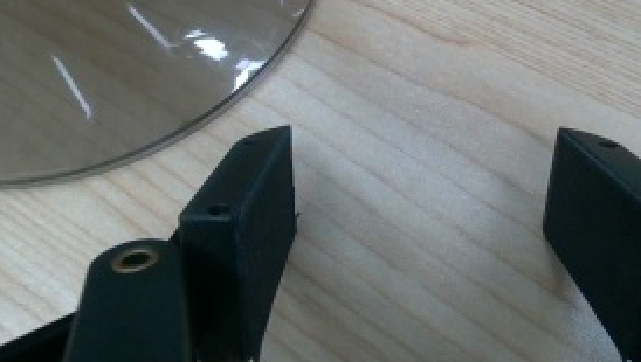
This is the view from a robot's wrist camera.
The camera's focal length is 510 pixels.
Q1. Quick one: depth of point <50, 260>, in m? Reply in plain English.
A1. From the lens, point <50, 260> is about 0.115 m away.

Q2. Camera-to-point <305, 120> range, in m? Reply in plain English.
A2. From the viewpoint of this photo, point <305, 120> is 0.122 m away.

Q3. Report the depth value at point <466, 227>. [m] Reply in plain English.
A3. From the viewpoint of this photo, point <466, 227> is 0.107 m away.

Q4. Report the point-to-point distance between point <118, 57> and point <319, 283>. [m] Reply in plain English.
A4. From point <118, 57> to point <319, 283> it is 0.079 m.

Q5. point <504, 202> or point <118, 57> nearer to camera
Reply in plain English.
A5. Of point <504, 202> and point <118, 57>, the shallower in depth is point <504, 202>.

